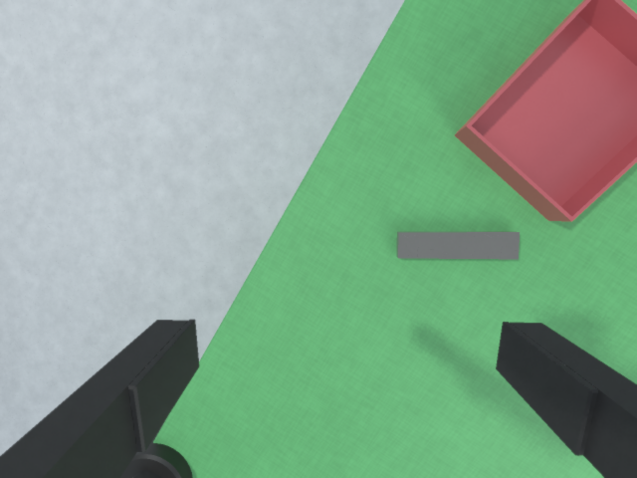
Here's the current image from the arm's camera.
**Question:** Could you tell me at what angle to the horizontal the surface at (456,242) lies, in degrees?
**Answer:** 0

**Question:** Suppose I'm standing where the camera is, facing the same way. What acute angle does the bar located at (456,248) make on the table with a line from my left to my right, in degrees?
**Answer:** 1

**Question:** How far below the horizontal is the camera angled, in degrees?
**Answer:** 82

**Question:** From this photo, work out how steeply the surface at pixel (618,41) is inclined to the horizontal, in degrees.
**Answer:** 89

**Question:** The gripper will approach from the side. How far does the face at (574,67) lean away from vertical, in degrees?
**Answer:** 90

